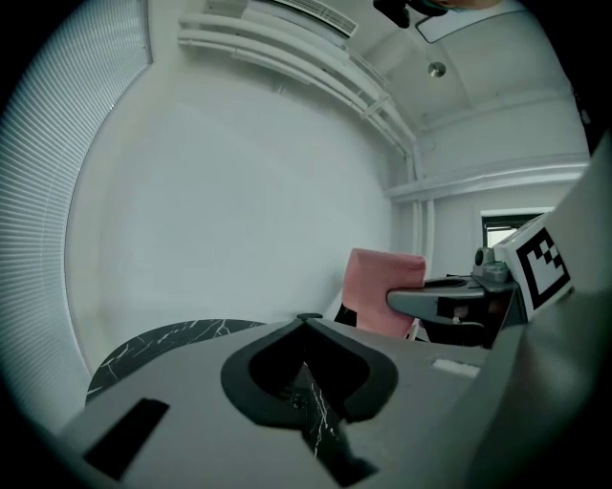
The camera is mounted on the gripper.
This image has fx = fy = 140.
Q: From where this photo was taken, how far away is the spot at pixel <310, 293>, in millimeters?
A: Roughly 1211mm.
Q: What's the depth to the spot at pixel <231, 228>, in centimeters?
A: Roughly 90.3cm.
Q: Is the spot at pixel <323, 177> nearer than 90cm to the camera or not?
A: Nope.
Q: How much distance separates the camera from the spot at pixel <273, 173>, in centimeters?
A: Roughly 102.6cm.
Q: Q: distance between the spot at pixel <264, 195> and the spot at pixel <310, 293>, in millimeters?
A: Roughly 884mm.
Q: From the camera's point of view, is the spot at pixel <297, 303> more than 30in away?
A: Yep.
